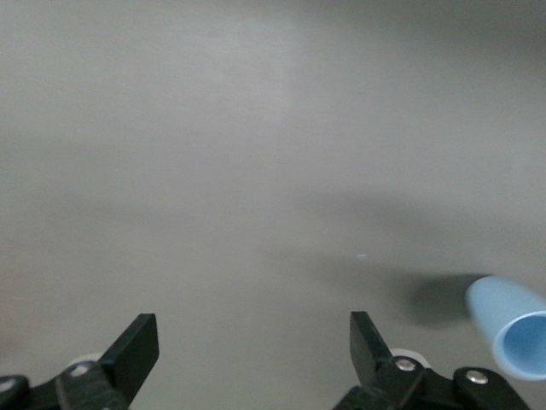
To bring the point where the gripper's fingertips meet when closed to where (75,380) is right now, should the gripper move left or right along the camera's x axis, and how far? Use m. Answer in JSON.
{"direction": "left", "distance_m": 0.052}

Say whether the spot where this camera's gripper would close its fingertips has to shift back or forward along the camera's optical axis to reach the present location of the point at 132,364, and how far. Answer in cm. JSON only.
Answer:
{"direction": "back", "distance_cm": 3.9}

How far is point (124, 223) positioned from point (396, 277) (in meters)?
0.39

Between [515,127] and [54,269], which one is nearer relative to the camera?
[515,127]

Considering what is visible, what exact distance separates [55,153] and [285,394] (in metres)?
0.49

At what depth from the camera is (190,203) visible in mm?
454

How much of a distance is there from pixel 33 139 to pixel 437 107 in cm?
53.6

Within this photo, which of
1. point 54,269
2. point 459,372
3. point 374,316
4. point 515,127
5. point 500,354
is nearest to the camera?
point 459,372

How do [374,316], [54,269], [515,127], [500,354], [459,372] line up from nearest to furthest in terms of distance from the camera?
[459,372] < [500,354] < [515,127] < [374,316] < [54,269]

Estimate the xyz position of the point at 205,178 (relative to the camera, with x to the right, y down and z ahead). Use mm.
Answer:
(-94, -41, 442)

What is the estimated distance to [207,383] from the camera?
52.6 centimetres

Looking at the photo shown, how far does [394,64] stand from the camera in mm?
376

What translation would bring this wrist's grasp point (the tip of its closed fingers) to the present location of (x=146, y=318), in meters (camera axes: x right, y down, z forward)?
(-0.046, -0.014, -0.020)

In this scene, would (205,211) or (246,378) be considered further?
(246,378)

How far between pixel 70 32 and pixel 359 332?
1.619 feet

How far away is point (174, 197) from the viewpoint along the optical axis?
1.492 feet

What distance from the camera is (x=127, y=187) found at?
461 mm

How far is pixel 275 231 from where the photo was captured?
17.61 inches

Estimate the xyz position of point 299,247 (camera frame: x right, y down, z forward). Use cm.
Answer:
(3.2, 5.2, 44.8)

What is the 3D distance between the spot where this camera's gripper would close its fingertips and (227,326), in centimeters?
35.6

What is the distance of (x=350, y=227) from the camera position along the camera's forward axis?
0.43 metres

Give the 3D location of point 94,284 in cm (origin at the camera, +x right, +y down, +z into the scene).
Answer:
(-28.2, 11.8, 51.0)

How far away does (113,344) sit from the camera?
123mm

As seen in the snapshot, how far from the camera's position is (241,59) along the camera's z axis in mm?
398

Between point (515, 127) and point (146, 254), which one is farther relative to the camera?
point (146, 254)

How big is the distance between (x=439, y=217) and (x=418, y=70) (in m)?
0.18

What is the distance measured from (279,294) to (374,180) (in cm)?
20.4
